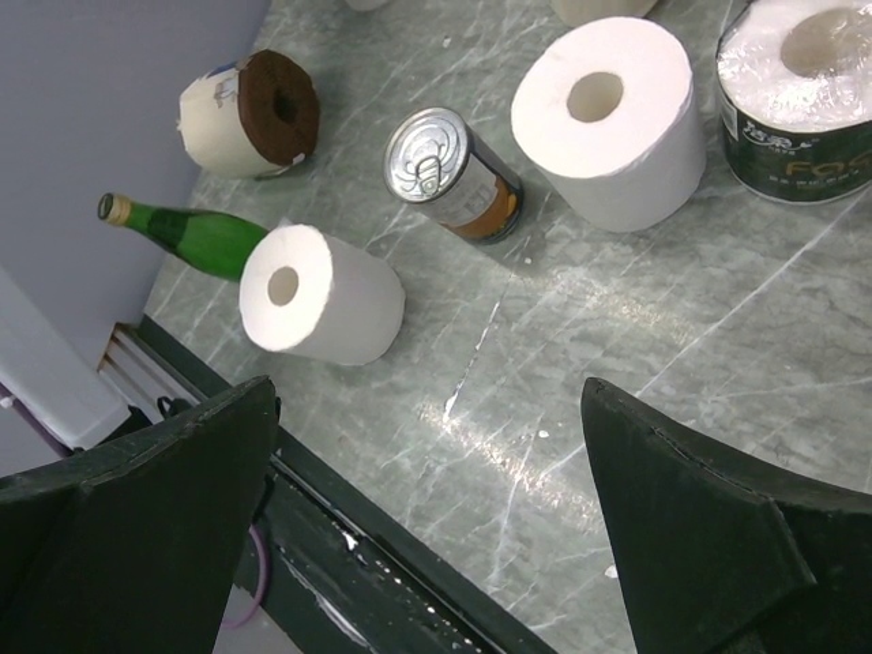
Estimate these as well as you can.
how far left-right is the roll at (606, 123) relative to the hand
Tell me briefly.
About 10.2 centimetres to the right, I think.

Estimate the straight-line distance from the gripper tips to the small metal can at (440, 169). Tell me briefly.
About 26.5 centimetres.

How far forward until the jaws are level with the roll at (606, 123)? Tell me briefly.
22.2 centimetres forward.

